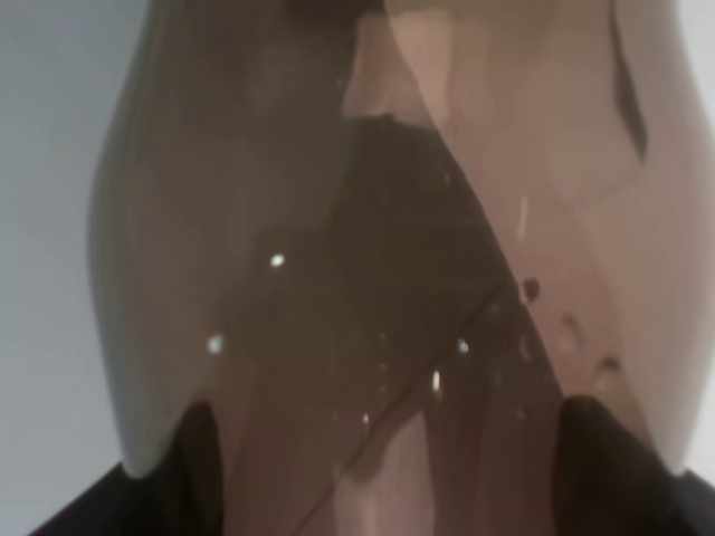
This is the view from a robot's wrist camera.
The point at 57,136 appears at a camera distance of 28 centimeters.
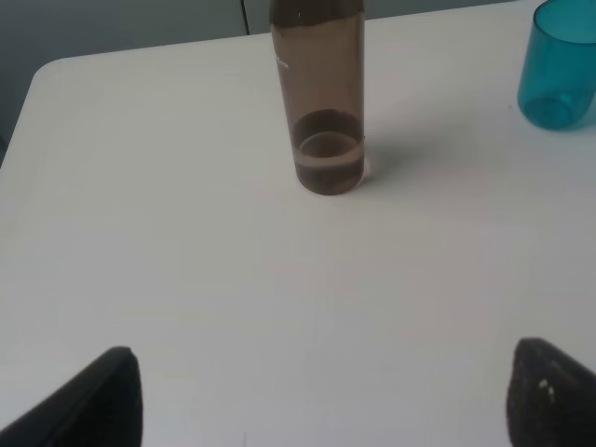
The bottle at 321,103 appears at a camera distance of 41 centimeters.
